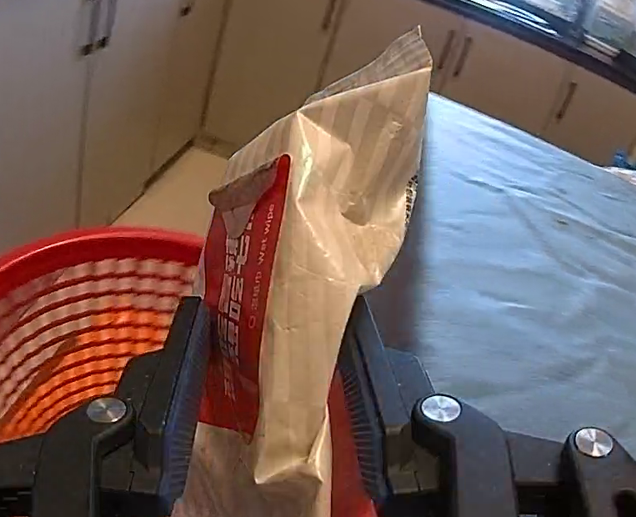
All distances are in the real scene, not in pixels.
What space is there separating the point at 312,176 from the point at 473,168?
0.41 m

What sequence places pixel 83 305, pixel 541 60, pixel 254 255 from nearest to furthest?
pixel 254 255, pixel 83 305, pixel 541 60

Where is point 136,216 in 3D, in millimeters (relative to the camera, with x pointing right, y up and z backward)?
(-514, 112, -1387)

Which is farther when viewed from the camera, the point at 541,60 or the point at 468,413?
the point at 541,60

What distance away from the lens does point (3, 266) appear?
20.9cm

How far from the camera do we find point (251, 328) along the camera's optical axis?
0.10 metres

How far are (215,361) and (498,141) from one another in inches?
21.76

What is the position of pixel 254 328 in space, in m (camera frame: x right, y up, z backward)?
(-0.012, -0.014, -0.100)

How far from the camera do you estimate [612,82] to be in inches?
53.63

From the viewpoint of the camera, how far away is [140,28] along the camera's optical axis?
988 millimetres

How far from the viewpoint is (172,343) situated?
0.10 metres

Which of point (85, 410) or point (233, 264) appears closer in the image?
point (85, 410)

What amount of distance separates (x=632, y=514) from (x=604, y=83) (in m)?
1.67

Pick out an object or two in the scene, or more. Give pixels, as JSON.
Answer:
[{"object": "red mesh basket", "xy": [62, 341]}]

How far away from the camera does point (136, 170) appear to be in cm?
132.6

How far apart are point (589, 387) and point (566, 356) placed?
0.088ft

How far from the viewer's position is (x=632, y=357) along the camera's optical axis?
320 mm

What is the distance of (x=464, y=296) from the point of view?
0.32 meters
